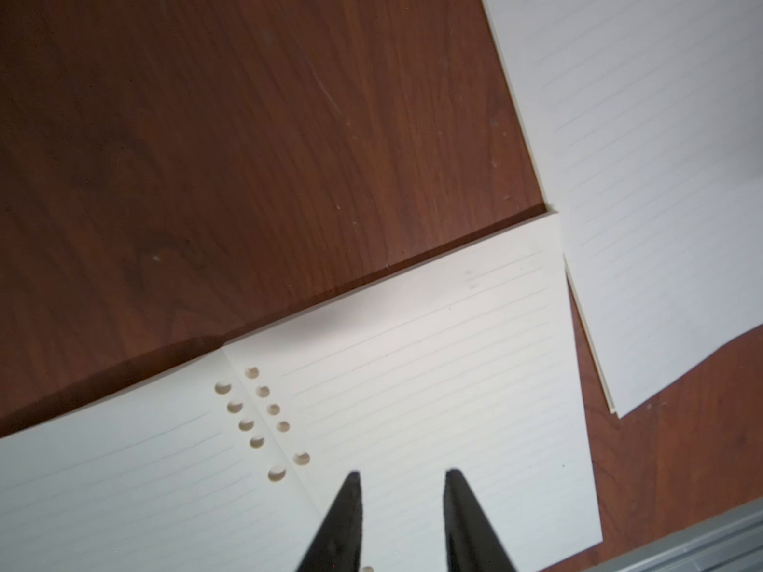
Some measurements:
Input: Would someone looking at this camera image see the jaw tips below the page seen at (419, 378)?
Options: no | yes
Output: yes
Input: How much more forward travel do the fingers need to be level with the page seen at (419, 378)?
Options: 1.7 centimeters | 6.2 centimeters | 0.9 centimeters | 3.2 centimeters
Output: 6.2 centimeters
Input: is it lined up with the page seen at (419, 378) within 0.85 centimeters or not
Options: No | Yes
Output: No
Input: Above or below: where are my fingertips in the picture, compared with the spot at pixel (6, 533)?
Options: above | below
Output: above
